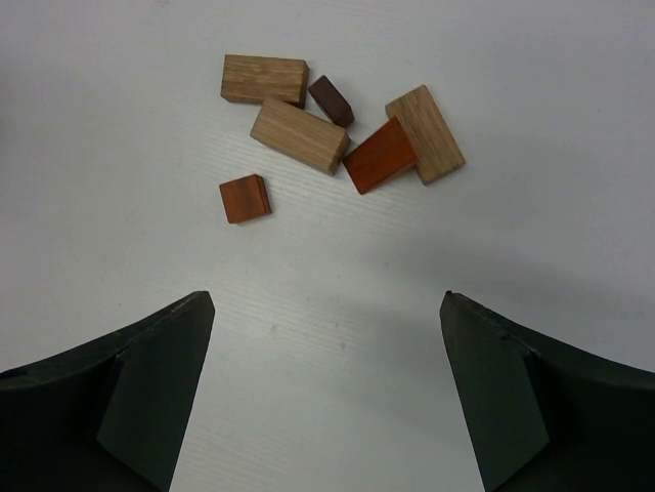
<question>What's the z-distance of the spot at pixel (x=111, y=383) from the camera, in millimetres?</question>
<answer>About 81 mm.</answer>
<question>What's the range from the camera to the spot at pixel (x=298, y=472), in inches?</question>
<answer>Depth: 12.0 in.</answer>
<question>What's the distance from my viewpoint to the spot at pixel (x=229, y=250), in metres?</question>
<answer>Around 0.305 m.</answer>
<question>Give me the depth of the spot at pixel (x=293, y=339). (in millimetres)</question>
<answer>I'd estimate 300 mm.</answer>
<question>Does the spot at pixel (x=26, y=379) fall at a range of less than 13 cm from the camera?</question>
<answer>yes</answer>
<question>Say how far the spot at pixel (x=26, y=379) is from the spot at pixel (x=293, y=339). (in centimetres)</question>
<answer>23.8 cm</answer>
